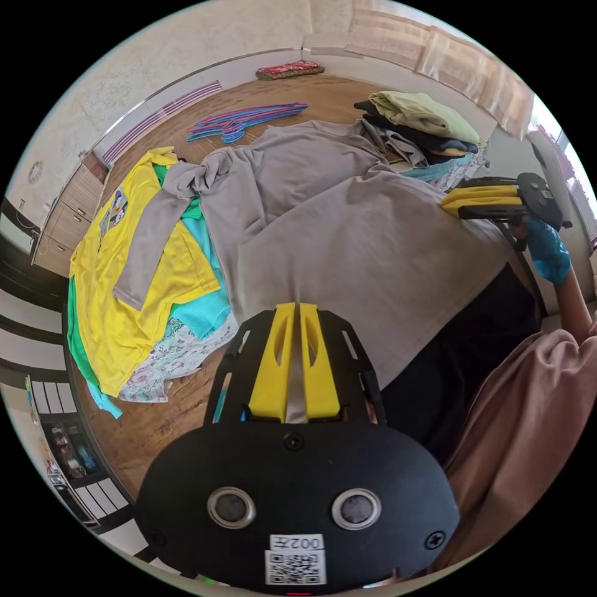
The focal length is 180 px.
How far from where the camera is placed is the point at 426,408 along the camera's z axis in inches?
5.32

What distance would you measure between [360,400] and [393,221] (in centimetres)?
25.4

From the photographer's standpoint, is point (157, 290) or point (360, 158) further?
point (360, 158)

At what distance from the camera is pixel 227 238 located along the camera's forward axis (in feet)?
0.843

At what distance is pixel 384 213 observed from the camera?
233 millimetres

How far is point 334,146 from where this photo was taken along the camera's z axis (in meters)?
0.316

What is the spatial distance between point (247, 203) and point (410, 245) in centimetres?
26.7

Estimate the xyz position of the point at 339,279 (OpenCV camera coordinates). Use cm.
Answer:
(4.7, -2.9, 20.8)

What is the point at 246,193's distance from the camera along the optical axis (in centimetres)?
26.9

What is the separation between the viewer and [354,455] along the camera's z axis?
0.041 m

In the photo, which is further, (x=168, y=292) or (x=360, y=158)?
(x=360, y=158)

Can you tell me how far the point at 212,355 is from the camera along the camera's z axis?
2.571 ft

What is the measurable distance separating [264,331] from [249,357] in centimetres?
1.9

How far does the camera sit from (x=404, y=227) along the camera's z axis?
8.42 inches

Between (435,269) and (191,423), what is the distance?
117.0 cm

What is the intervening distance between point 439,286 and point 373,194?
0.182 m

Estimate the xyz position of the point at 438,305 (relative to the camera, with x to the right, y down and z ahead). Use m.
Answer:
(0.173, 0.002, 0.181)

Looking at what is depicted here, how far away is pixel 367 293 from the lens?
19.8 cm

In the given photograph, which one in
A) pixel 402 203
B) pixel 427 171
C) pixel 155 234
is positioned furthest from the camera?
pixel 427 171

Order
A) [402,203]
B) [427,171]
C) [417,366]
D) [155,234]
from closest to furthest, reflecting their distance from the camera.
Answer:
[417,366]
[402,203]
[155,234]
[427,171]

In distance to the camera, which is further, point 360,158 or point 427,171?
point 427,171

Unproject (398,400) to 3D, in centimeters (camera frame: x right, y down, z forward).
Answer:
(9.7, 9.7, 14.4)

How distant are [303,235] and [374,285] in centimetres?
12.1
